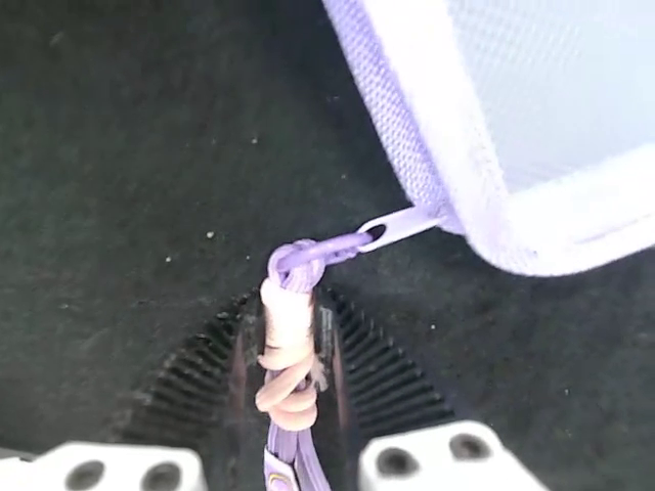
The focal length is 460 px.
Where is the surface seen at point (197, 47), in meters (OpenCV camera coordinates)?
(-0.028, -0.041, 0.095)

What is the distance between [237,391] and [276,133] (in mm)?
57

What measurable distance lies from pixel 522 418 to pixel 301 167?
0.323 ft

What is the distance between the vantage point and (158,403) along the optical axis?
0.288ft

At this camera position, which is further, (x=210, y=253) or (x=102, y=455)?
(x=210, y=253)

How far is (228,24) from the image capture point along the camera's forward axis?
92 mm

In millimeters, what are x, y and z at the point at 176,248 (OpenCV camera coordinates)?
(-40, 1, 117)

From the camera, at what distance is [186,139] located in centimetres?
10.4

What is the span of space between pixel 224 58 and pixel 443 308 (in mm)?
80

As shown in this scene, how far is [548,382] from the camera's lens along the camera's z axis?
130 millimetres

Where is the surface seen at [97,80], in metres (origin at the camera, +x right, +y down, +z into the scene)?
(-0.051, -0.036, 0.099)

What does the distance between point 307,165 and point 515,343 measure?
7.4cm

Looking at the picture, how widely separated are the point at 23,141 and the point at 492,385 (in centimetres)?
13.6

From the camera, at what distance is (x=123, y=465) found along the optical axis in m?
0.073

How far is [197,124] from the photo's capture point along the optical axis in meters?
0.102

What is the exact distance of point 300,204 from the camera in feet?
0.360

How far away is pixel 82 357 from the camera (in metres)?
0.136

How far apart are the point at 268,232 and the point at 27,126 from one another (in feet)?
0.196

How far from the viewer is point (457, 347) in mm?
127
